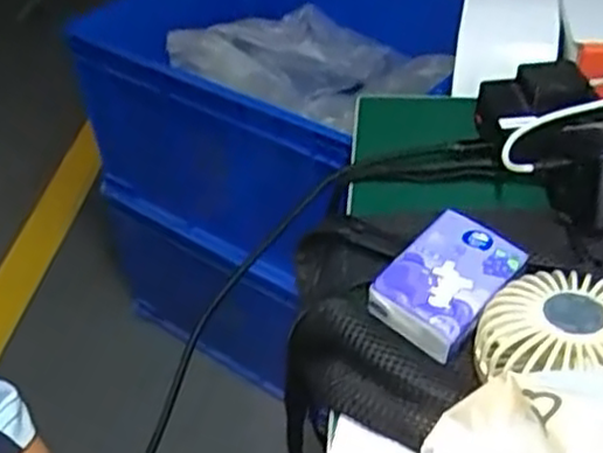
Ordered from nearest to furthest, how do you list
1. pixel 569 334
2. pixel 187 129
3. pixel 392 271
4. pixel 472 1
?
pixel 569 334 → pixel 392 271 → pixel 472 1 → pixel 187 129

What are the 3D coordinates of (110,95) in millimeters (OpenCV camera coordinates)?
(-286, -196, 1177)

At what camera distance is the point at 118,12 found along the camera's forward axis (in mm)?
1274

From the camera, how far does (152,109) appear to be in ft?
3.670

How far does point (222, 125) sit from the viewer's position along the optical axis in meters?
1.034

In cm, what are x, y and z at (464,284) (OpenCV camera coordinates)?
(8.7, 3.1, 41.3)

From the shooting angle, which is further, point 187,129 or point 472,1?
point 187,129

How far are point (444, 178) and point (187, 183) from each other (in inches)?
27.21

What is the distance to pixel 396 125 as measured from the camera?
1.944ft

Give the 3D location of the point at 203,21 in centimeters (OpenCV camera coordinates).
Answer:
(-15.2, -31.8, 123.4)

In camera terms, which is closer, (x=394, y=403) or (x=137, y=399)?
(x=394, y=403)

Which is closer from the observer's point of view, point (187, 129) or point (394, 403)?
point (394, 403)

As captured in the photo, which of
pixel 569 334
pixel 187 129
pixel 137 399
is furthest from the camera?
pixel 137 399

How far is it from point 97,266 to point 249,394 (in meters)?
0.396

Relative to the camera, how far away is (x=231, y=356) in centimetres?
134.6

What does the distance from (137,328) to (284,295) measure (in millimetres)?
452

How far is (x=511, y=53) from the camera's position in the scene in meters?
0.792

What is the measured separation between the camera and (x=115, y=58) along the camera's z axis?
44.02 inches

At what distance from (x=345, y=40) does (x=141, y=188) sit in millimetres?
438

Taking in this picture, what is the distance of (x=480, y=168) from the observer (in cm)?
53.5

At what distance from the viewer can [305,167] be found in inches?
38.39

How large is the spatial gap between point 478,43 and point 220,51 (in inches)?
21.12

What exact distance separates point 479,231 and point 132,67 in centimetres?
77.2
